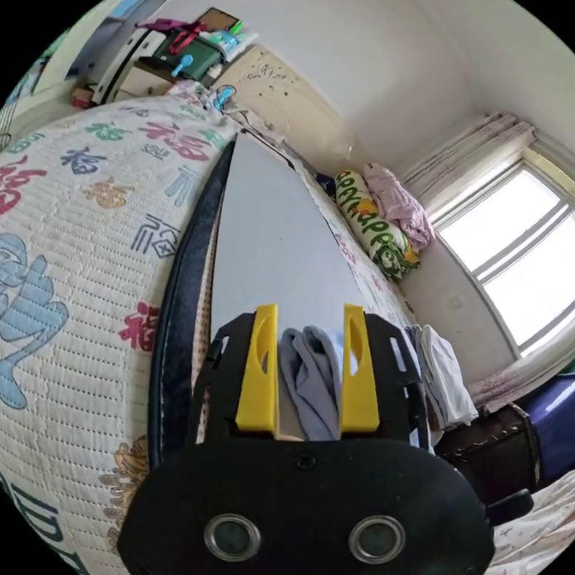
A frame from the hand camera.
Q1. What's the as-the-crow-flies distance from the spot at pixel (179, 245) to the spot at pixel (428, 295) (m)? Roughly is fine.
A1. Around 2.26 m

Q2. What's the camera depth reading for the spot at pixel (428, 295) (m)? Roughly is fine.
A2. Around 1.83 m

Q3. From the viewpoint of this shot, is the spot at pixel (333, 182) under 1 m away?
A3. No

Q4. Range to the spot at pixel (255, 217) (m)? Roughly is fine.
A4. Around 0.54 m

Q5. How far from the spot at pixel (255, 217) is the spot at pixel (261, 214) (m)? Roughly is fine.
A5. Around 0.05 m

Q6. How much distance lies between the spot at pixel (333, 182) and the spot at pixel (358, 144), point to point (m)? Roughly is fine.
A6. Around 0.79 m

